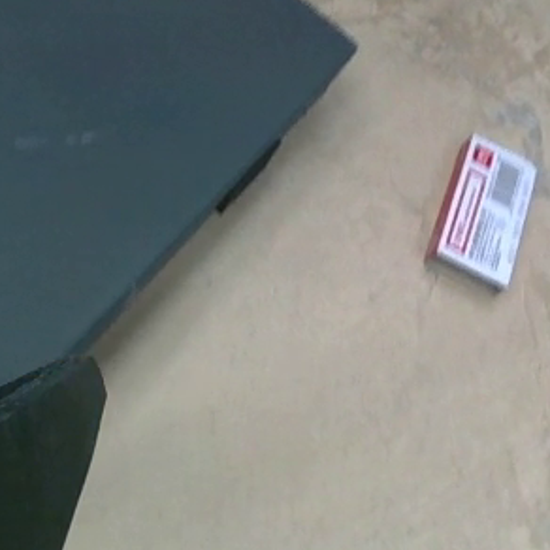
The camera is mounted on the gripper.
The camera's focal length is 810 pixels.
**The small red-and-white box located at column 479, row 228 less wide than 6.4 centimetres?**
yes

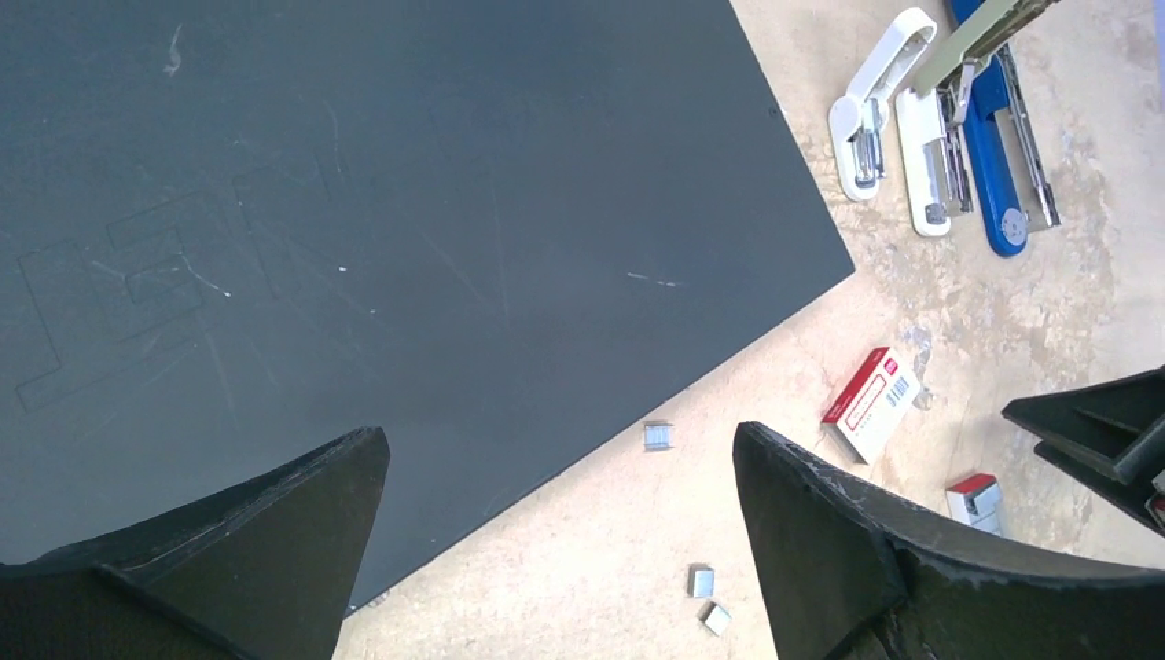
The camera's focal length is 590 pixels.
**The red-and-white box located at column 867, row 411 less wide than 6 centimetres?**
yes

